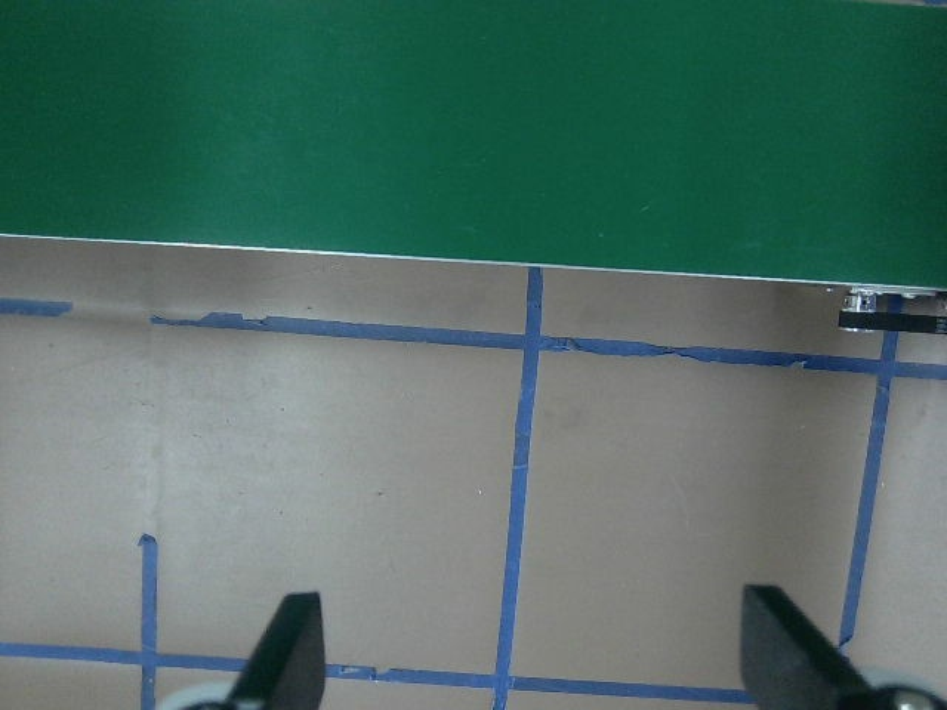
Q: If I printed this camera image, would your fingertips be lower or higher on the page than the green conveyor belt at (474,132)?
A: lower
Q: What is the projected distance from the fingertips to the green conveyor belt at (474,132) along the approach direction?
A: 22.6cm
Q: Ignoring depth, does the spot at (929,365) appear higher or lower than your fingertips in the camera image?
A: higher
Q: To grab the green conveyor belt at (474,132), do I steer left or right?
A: left
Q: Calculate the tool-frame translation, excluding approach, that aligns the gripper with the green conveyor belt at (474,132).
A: left: 1.4cm, up: 15.3cm
